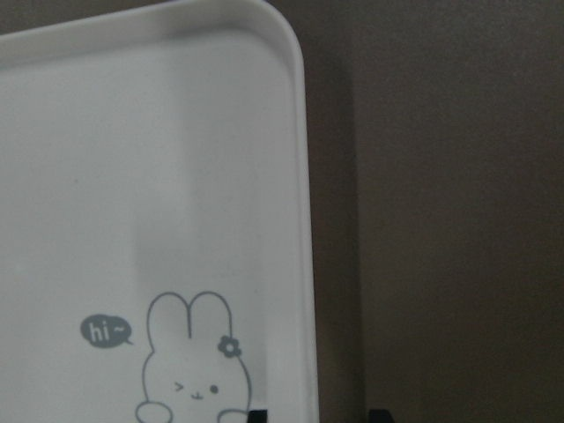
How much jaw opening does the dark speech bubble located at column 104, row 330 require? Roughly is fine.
15 mm
